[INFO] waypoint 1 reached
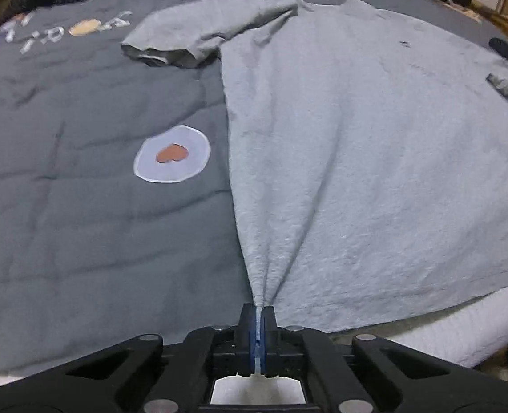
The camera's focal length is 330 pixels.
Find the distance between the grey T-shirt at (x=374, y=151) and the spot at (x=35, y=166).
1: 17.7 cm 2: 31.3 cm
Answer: 2: 31.3 cm
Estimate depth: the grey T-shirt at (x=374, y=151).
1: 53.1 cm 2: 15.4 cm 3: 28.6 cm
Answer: 3: 28.6 cm
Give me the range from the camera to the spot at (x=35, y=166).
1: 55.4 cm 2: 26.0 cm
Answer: 2: 26.0 cm
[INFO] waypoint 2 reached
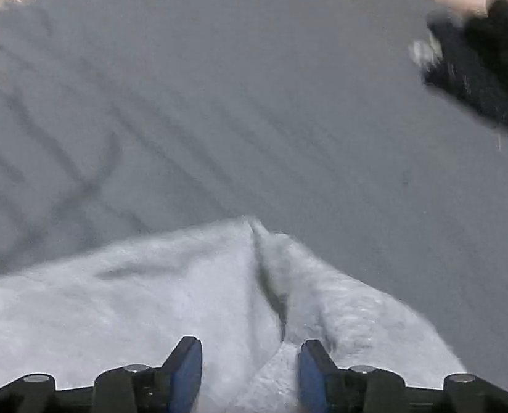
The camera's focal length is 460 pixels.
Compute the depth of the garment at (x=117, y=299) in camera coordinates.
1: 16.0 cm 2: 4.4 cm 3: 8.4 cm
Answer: 1: 16.0 cm
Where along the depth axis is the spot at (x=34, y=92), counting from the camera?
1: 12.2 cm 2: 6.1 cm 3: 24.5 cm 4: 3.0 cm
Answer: 3: 24.5 cm
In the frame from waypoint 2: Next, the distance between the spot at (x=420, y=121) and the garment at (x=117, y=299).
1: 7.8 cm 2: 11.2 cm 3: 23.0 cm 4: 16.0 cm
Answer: 3: 23.0 cm
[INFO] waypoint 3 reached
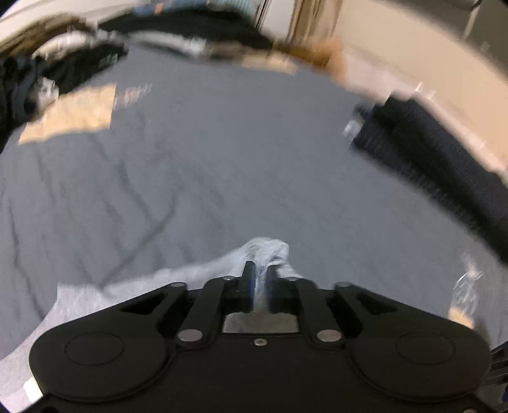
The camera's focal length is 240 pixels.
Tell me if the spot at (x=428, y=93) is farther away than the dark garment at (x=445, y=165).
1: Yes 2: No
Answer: 1: Yes
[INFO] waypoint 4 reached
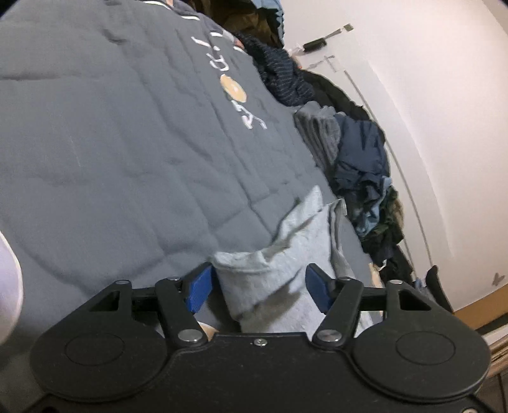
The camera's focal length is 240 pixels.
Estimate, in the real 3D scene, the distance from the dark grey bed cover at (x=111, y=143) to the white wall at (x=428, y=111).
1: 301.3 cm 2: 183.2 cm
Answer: 2: 183.2 cm
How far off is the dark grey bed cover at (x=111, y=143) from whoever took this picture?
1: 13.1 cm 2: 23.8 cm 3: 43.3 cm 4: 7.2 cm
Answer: 1: 13.1 cm
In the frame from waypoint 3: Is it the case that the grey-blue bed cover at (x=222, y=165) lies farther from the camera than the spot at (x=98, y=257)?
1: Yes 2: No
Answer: 1: Yes
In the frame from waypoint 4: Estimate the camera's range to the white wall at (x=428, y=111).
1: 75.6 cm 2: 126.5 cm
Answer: 2: 126.5 cm
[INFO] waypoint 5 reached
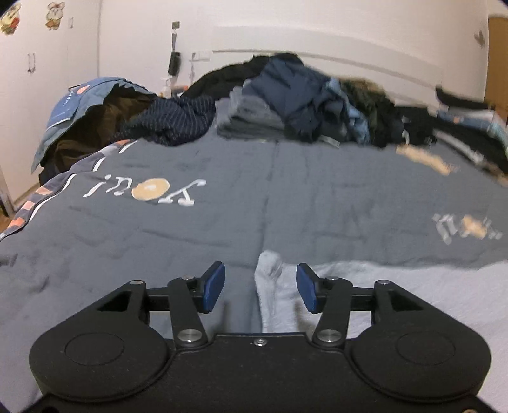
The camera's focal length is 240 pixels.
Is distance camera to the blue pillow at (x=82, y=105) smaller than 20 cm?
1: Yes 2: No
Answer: 2: No
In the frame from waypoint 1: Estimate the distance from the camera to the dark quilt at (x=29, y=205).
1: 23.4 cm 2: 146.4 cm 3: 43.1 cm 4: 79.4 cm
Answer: 1: 23.4 cm
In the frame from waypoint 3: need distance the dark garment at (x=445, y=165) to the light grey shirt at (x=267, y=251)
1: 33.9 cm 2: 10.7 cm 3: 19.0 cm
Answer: 1: 33.9 cm
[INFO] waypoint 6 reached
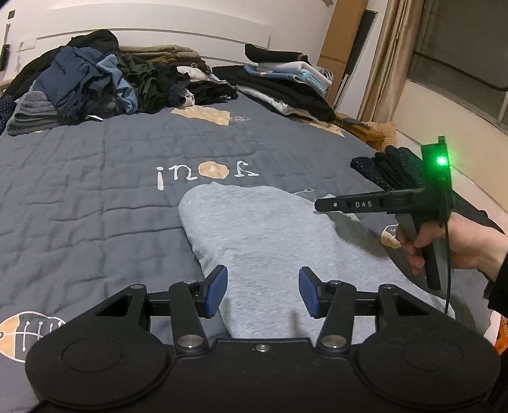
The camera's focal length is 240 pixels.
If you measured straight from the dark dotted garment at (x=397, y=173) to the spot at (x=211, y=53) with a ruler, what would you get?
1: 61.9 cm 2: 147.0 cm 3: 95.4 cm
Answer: 2: 147.0 cm
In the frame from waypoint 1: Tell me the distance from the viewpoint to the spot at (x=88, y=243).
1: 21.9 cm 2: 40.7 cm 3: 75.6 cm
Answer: 1: 21.9 cm
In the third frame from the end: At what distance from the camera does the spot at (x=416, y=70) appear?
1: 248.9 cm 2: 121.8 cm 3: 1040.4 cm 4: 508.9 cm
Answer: 2: 121.8 cm
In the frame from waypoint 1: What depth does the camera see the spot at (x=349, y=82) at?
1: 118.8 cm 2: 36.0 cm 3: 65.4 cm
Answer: 2: 36.0 cm
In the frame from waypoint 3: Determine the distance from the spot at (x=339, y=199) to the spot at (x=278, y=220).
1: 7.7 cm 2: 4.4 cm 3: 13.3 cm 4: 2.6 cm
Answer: 1: 7.7 cm
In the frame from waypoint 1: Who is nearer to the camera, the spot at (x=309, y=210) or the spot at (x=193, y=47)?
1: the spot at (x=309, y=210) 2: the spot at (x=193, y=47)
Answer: 1: the spot at (x=309, y=210)
